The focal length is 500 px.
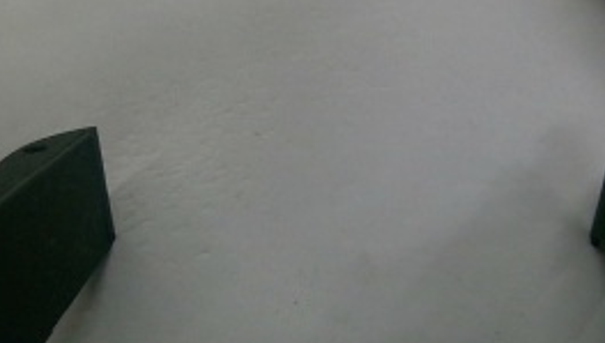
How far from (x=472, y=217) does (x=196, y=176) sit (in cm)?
5.7

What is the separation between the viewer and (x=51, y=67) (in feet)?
0.376

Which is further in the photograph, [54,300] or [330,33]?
[330,33]

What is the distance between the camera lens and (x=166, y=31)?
0.119 metres

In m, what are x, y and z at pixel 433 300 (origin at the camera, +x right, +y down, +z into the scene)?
(0.025, 0.024, 0.094)

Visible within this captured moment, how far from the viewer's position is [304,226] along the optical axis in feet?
0.328

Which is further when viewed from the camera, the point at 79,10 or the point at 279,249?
the point at 79,10

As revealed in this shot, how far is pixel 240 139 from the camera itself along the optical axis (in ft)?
0.353

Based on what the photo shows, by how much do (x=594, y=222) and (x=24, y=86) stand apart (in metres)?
0.125

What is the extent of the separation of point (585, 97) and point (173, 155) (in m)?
0.093

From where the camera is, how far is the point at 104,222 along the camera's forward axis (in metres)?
0.094

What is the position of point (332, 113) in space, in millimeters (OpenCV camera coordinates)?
(7, -13, 110)

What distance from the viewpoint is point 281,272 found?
0.096 metres

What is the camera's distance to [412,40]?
0.118 meters

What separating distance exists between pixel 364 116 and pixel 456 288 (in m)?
0.041

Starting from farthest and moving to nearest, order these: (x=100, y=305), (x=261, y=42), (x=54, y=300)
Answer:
(x=261, y=42) → (x=100, y=305) → (x=54, y=300)

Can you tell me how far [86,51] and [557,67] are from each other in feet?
0.362

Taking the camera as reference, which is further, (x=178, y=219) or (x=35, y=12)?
(x=35, y=12)

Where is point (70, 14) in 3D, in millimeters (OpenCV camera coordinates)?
(-56, -38, 121)

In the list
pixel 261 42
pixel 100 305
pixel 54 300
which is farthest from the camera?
pixel 261 42

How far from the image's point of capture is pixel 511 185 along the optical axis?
0.338 feet

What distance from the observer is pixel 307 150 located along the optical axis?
0.106 m

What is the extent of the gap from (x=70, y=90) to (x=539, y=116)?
0.344 ft
